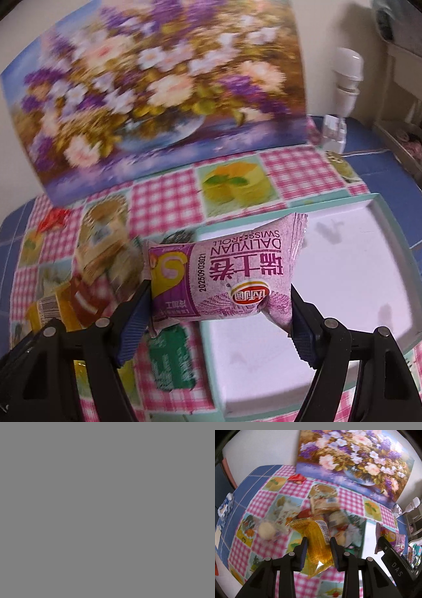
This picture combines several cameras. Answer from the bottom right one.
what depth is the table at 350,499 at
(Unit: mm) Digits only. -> 316
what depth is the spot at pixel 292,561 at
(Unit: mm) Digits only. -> 69
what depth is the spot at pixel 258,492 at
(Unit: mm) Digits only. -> 291
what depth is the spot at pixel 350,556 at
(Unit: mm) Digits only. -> 71
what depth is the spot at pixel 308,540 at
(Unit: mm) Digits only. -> 119
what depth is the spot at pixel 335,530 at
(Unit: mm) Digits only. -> 249
